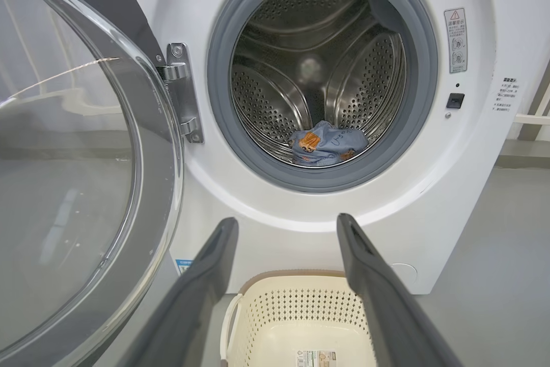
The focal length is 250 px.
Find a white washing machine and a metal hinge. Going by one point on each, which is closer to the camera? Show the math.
White washing machine: at (137, 115), depth ≈ 24.1 cm
Metal hinge: at (175, 73), depth ≈ 32.3 cm
Compare the depths: 24.1 < 32.3
Answer: white washing machine
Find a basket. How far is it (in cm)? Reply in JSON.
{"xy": [296, 319], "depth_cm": 53.0}
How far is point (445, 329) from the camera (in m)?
0.52
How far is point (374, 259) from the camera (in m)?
0.08
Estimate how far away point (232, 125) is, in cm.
38.6
